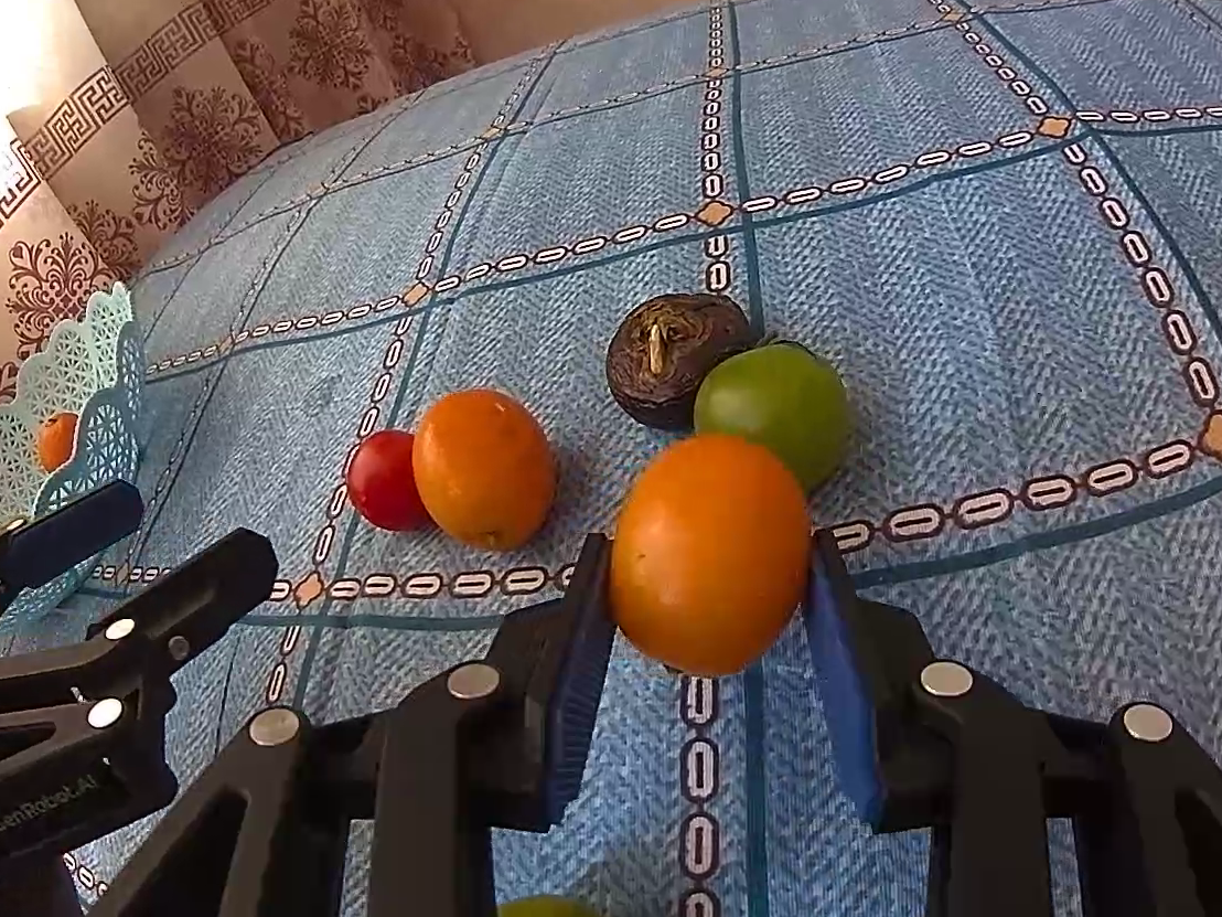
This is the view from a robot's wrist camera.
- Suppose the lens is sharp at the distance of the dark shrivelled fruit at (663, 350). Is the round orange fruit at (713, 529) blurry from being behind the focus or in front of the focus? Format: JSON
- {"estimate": "in front of the focus"}
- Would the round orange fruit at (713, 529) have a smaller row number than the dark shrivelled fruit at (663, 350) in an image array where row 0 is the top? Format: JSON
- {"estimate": "no"}
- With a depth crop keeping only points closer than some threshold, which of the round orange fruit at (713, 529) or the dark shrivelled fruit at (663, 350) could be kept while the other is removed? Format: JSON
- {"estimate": "the round orange fruit"}
